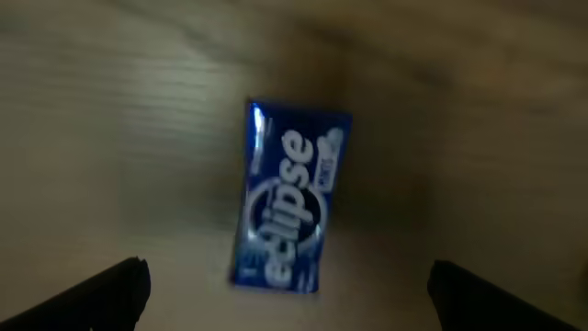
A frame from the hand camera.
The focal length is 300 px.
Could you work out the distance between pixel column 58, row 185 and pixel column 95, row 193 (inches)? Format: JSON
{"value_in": 0.6}
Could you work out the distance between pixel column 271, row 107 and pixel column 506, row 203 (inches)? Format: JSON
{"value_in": 4.6}
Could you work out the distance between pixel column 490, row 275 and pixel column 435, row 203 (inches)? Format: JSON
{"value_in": 2.0}
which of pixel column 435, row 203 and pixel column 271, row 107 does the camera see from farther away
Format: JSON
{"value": "pixel column 435, row 203"}
